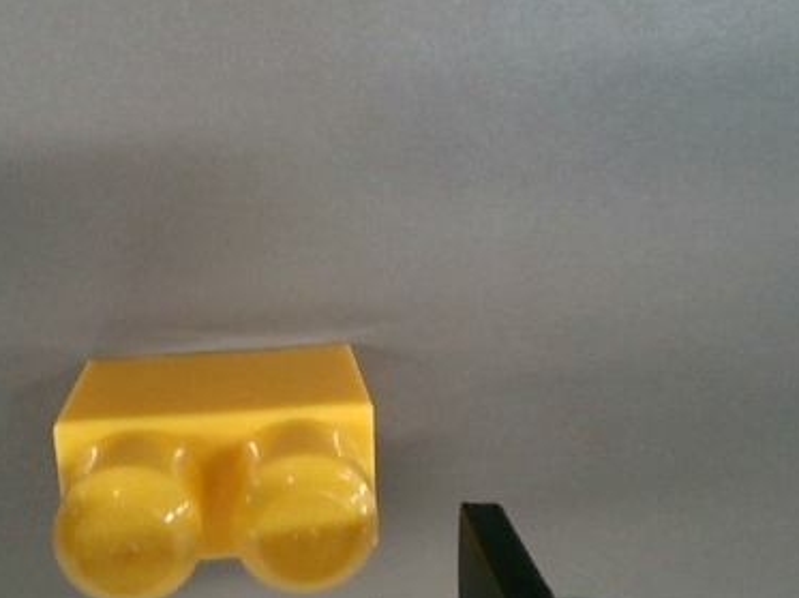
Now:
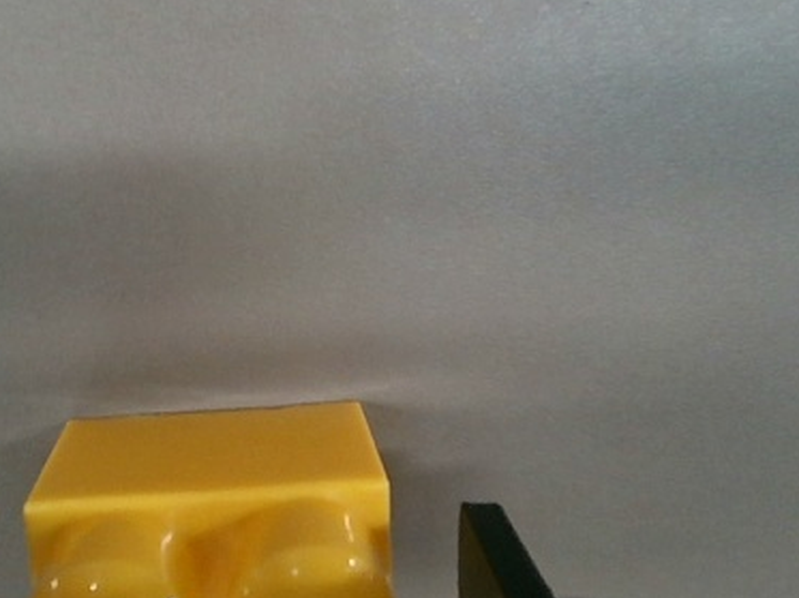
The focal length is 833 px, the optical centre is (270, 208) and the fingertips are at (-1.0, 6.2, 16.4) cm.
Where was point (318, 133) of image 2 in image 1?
[311, 102]
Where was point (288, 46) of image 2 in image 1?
[285, 23]
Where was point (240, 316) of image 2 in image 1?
[243, 267]
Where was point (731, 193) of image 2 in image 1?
[686, 157]
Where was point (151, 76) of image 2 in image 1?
[162, 50]
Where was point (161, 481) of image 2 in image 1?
[174, 406]
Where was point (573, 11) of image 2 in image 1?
out of view
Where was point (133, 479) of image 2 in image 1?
[149, 405]
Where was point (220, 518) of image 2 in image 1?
[225, 436]
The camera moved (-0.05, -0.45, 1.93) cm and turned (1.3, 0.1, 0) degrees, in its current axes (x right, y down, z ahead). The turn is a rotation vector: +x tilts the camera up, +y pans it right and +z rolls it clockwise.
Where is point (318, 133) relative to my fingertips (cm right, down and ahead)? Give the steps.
Match in image 1: (311, 102)
Lens distortion: small
Corrected for the turn = (311, 102) rotated by (-1.3, -0.1, 0) degrees = (309, 121)
Parallax in y = 121 - 133 = -12 px
Pixels from centre = 121 - 208 = -87 px
Depth = (focal length * move down - pixels from centre * move ahead) / parallax = (833 * (-0.45) - (-87) * 1.93) / (-12) = (-374.85 - (-167.91)) / (-12) = -206.94 / (-12) = 17.2 cm
Right of the camera = (x - centre x) * depth / focal length = (318 - 270) * 17.2 / 833 = 1.0 cm
Down from the camera = (y - centre y) * depth / focal length = (133 - 208) * 17.2 / 833 = -1.5 cm
Offset = (right, down, depth) - fingertips = (1.0, -1.5, 17.2) - (-1.0, 6.2, 16.4) = (2.0, -7.7, 0.8) cm
If I closed now, would that point be between the fingertips? no
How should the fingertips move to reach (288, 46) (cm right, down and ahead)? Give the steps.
Match in image 1: (285, 23)
Lens distortion: small
Corrected for the turn = (285, 23) rotated by (-1.3, -0.1, 0) degrees = (283, 43)
Parallax in x = 283 - 288 = -5 px, too small to triangulate
Depth by eye: about 16.5 cm
Right of the camera = (x - centre x) * depth / focal length = (288 - 270) * 16.5 / 833 = 0.4 cm
Down from the camera = (y - centre y) * depth / focal length = (46 - 208) * 16.5 / 833 = -3.2 cm
Offset = (right, down, depth) - fingertips = (0.4, -3.2, 16.5) - (-1.0, 6.2, 16.4) = (1.4, -9.4, 0.1) cm
If I closed now, would that point be between the fingertips? no
